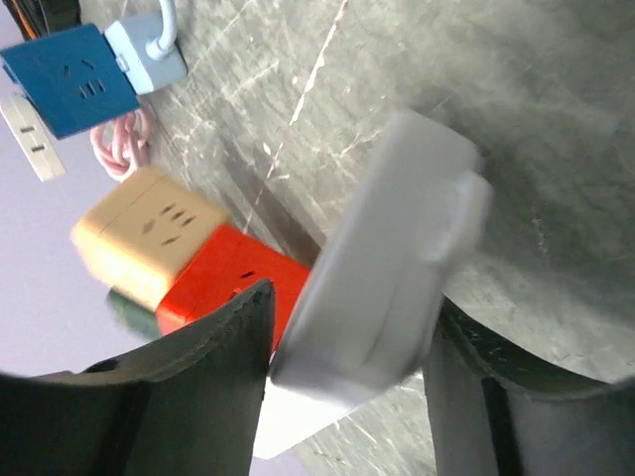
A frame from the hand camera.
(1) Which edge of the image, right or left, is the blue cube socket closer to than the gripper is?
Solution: Left
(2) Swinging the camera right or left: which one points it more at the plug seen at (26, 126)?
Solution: Left
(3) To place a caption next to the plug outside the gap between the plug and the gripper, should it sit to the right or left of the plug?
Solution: Left
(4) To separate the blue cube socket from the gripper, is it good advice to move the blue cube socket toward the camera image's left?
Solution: Yes
